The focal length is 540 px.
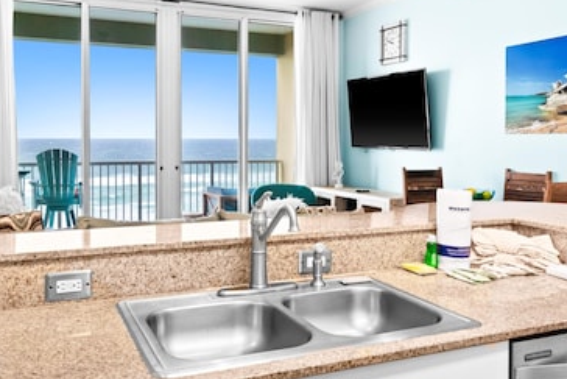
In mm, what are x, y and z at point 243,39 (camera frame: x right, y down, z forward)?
(-448, -1682, 5953)

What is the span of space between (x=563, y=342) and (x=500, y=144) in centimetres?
322

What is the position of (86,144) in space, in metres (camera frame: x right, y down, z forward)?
(-1.98, -0.46, 5.33)

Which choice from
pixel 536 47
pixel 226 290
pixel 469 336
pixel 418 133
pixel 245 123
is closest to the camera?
pixel 469 336

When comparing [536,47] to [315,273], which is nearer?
[315,273]

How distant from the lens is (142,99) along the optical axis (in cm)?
565

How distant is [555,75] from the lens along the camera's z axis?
3.75 metres

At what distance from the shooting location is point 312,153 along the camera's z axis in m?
6.19

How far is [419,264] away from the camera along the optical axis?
183cm

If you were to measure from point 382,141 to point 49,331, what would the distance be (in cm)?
470

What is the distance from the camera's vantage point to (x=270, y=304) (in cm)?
146

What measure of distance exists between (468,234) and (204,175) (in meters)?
5.49

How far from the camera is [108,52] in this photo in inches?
218

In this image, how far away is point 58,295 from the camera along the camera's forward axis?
1406mm

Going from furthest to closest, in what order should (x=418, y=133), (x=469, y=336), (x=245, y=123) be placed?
(x=245, y=123) → (x=418, y=133) → (x=469, y=336)

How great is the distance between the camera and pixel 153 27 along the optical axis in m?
5.62

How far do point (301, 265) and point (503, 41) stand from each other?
3.33 m

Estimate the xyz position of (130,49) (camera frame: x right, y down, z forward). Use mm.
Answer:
(-1667, -1523, 5729)

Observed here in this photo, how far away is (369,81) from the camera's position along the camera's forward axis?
563cm

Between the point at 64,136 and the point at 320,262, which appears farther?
the point at 64,136

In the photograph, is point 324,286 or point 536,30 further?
point 536,30

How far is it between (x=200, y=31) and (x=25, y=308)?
17.6 ft

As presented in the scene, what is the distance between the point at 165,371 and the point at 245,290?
530 mm
